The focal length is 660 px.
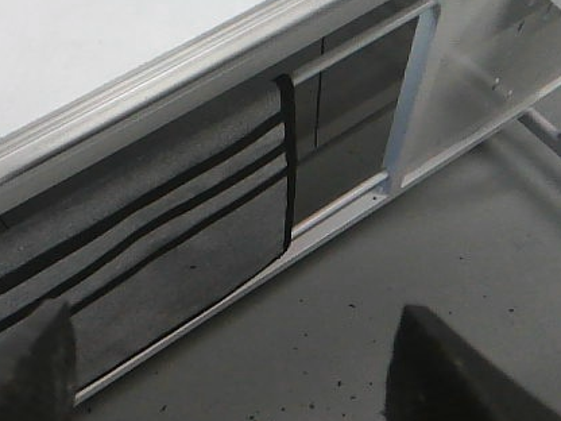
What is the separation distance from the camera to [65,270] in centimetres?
45.7

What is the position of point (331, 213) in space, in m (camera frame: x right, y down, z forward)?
(0.054, 0.003, 0.725)

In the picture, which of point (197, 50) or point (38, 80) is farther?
point (197, 50)

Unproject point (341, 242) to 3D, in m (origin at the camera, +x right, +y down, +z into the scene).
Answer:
(0.108, 0.055, 1.193)

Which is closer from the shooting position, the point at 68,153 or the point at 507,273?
the point at 68,153

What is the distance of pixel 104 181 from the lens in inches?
16.34

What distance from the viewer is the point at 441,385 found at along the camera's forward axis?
0.315 feet

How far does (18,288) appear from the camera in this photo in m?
0.44

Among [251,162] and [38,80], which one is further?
[251,162]

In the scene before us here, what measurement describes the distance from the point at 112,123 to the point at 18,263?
14.7 centimetres

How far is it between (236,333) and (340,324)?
0.17 m

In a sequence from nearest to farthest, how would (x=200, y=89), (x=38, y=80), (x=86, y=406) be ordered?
(x=38, y=80) < (x=200, y=89) < (x=86, y=406)

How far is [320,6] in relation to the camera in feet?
1.19

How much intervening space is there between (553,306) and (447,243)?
0.622ft

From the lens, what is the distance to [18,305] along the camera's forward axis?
455 millimetres

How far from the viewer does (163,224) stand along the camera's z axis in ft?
1.62

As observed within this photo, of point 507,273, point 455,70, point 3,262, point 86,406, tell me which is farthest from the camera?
point 507,273

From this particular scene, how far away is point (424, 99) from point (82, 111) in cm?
38.7

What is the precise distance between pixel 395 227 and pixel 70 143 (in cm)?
94.0

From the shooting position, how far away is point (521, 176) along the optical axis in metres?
1.25

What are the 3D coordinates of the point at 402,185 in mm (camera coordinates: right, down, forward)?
(140, -29, 776)

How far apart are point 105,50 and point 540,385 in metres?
0.97

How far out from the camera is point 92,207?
0.43 m
